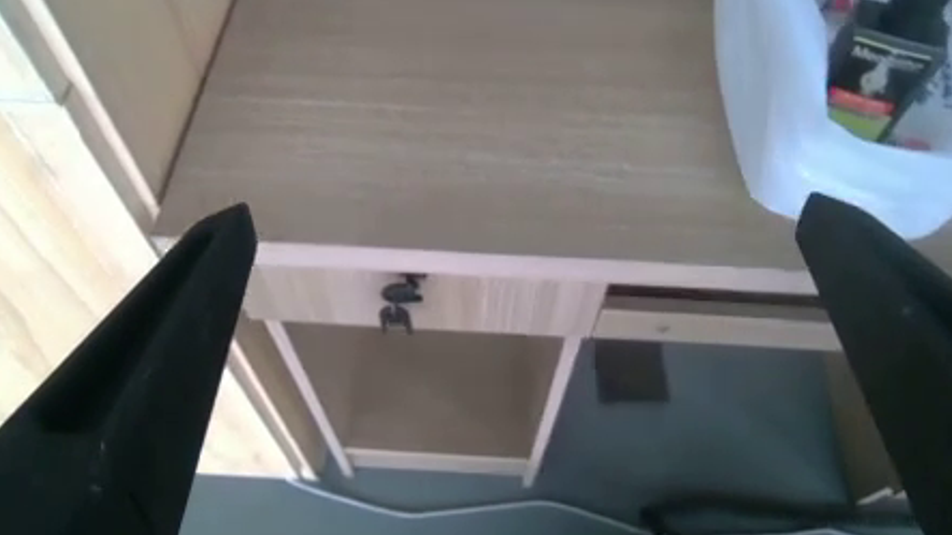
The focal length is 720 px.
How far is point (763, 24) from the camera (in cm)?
46.3
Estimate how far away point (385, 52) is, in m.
0.584
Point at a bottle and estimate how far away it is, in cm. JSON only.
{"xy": [890, 46], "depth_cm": 46.2}
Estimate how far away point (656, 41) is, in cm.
59.9
